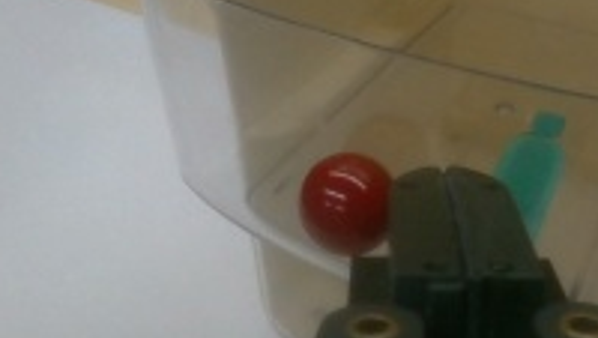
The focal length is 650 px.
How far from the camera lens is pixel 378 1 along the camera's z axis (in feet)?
0.75

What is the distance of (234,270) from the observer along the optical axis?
290 millimetres

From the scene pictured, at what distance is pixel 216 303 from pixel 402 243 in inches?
8.00

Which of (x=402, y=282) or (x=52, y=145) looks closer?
(x=402, y=282)

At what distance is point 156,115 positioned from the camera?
1.266 ft

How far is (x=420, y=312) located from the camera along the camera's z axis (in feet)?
0.25

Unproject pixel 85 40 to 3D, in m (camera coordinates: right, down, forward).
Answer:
(-0.142, -0.087, 0.461)

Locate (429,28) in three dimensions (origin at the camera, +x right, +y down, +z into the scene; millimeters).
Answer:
(53, -57, 259)

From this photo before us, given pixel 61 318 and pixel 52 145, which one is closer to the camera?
pixel 61 318

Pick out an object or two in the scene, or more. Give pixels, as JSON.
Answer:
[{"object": "teal bottle", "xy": [530, 174]}]

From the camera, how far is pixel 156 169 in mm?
349

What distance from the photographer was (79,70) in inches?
16.90

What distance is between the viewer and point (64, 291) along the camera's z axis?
0.947ft

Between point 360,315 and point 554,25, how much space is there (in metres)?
0.22

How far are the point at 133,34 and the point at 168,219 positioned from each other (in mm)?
194

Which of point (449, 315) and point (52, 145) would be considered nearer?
point (449, 315)

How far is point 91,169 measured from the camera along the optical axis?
352 mm

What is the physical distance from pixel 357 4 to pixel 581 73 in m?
0.10
